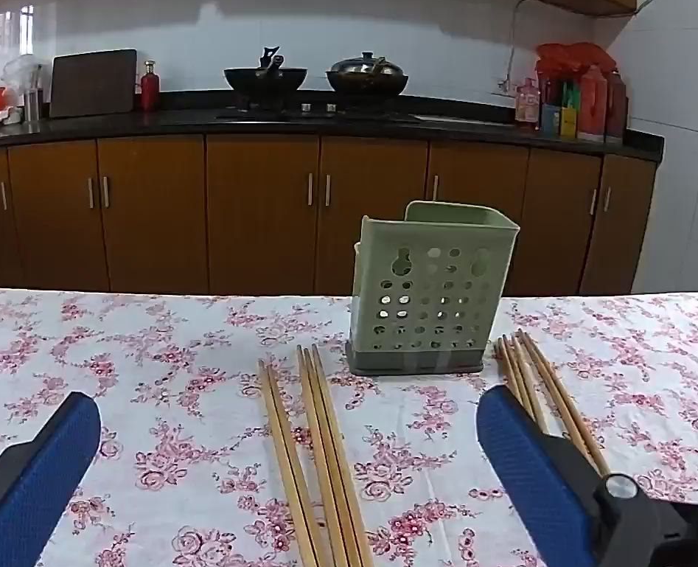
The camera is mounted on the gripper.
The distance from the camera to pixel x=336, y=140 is 144 cm.
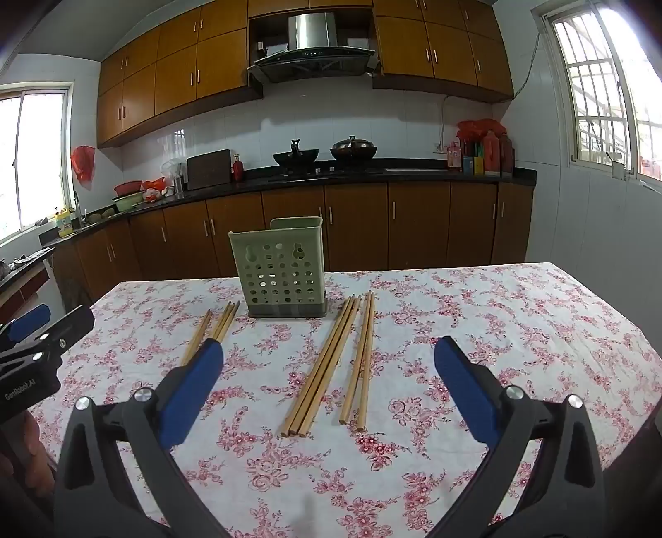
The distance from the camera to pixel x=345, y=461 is 18 cm.
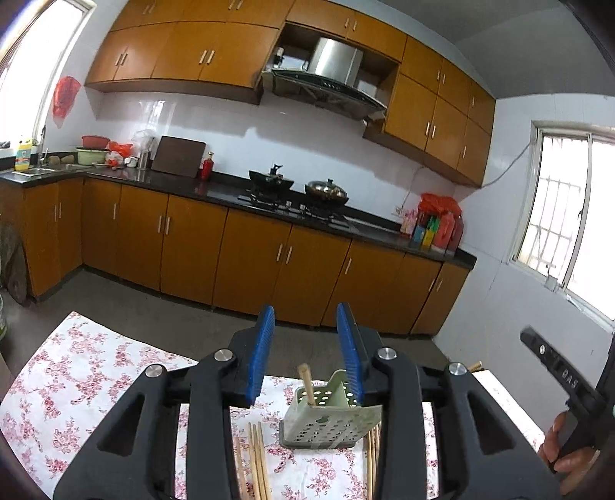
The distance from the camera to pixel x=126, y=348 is 32 cm.
